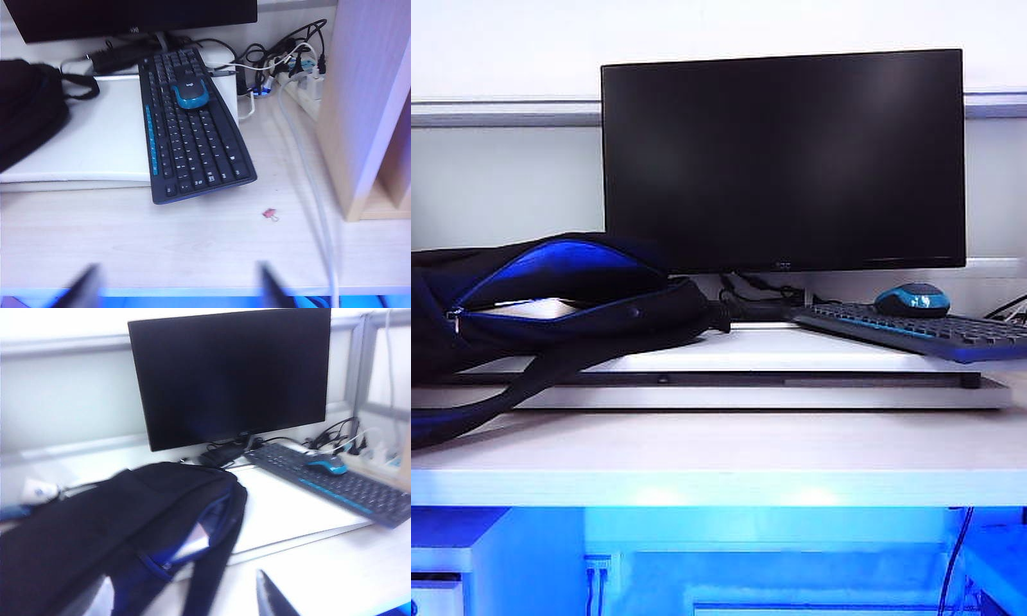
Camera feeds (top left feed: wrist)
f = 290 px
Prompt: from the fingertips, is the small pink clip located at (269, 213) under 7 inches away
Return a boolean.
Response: false

